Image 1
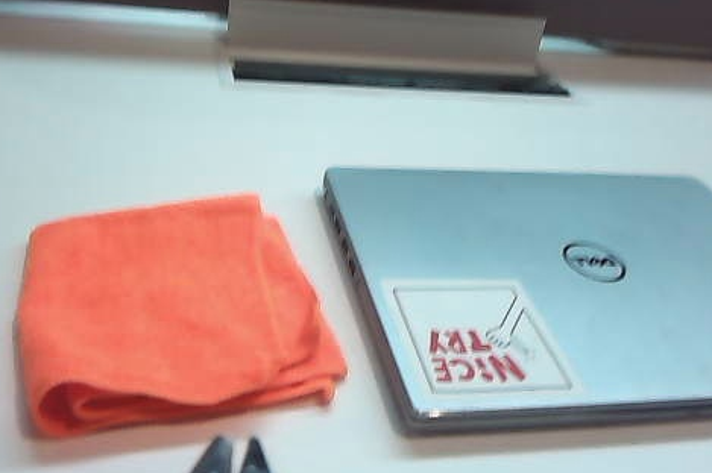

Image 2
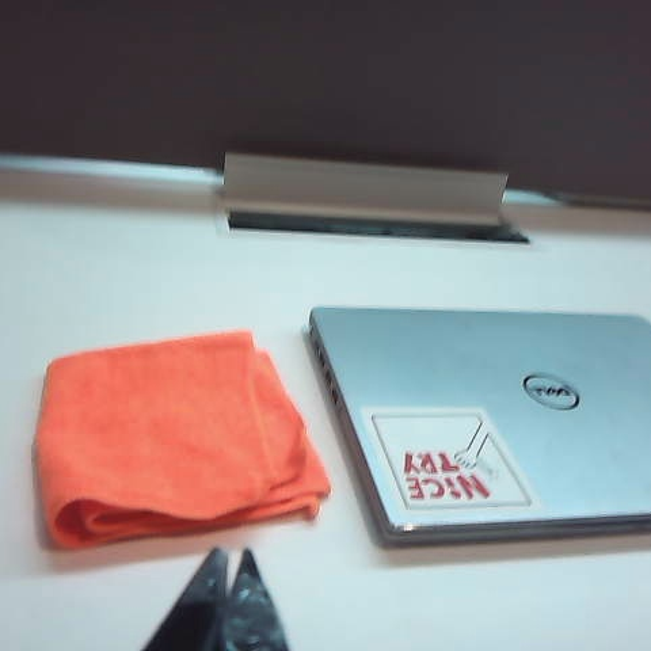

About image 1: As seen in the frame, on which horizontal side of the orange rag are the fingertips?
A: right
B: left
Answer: A
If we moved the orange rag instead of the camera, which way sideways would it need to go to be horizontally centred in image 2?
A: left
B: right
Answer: B
